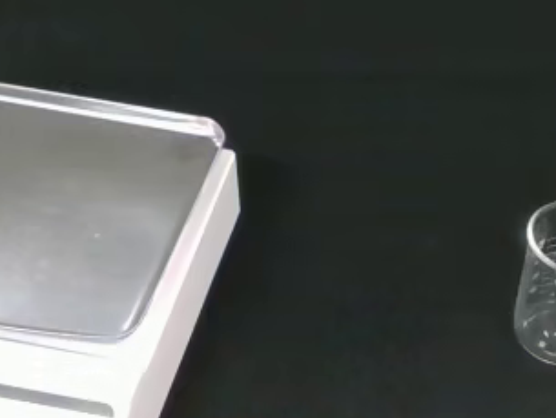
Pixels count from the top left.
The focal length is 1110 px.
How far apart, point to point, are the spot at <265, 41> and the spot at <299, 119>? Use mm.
Roughly 89 mm.
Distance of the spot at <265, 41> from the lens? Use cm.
Roughly 79.7 cm.
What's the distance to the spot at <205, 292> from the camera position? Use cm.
Roughly 61.8 cm.
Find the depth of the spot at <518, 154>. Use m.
Roughly 0.714 m.
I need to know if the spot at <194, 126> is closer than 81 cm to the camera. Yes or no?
Yes.
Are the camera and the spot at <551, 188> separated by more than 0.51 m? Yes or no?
Yes.
